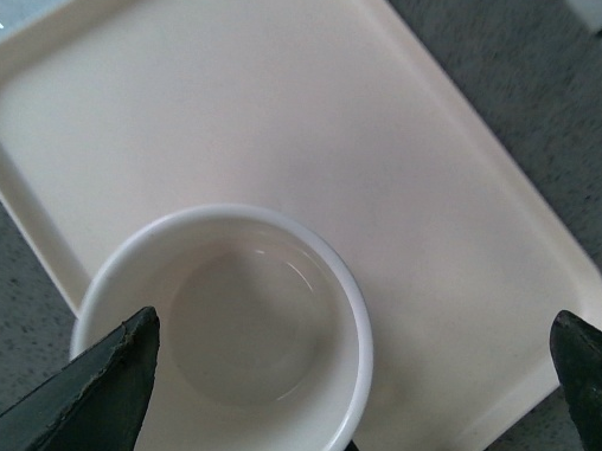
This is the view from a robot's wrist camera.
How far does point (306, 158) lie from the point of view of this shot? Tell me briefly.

Depth: 25.0 centimetres.

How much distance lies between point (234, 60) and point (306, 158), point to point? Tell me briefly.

6.7 centimetres or so.

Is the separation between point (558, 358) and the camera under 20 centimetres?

Yes

